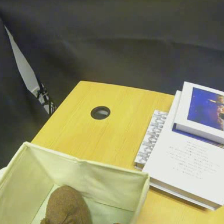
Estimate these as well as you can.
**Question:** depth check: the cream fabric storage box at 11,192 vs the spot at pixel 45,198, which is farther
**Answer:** The spot at pixel 45,198.

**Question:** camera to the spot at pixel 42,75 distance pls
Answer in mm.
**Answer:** 873 mm.

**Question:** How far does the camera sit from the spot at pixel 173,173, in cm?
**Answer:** 31.3 cm.

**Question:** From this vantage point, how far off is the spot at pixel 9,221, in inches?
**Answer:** 9.3 in.

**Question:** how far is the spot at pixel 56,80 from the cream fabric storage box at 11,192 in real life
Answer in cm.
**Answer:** 69.5 cm.

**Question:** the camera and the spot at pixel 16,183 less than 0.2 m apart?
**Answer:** Nope.

